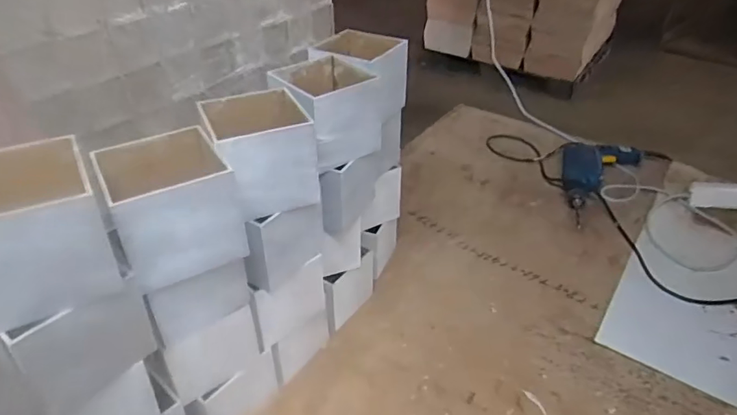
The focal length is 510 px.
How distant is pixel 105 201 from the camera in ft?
1.437

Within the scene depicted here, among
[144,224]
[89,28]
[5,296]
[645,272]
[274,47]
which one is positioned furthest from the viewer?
[274,47]

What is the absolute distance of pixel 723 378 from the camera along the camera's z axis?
2.702 ft

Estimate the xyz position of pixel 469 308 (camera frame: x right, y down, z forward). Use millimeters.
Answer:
(179, 179, 914)

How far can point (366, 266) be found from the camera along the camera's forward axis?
885 mm

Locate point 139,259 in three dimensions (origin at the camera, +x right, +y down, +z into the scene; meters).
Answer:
(-0.214, 0.049, 0.479)

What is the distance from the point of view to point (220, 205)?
503 mm

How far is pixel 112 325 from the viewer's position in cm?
48.9

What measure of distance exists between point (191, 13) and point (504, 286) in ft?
3.353

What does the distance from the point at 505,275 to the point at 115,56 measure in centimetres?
99.5

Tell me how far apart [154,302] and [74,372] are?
98mm

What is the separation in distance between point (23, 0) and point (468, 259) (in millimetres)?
1002

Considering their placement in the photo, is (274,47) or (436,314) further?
(274,47)

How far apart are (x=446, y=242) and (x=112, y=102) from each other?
834 mm

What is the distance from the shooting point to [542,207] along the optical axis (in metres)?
1.133

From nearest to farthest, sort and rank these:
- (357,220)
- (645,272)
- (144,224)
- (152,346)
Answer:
(144,224) → (152,346) → (357,220) → (645,272)

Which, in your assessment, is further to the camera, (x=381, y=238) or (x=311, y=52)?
(x=381, y=238)

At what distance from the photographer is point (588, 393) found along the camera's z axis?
0.783m

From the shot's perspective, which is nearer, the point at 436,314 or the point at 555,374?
the point at 555,374

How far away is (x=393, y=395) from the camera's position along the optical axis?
773 millimetres

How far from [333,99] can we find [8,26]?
2.518 feet

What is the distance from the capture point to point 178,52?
4.323 feet

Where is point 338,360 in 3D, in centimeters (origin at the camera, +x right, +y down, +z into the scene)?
(-4.8, 24.2, 80.9)
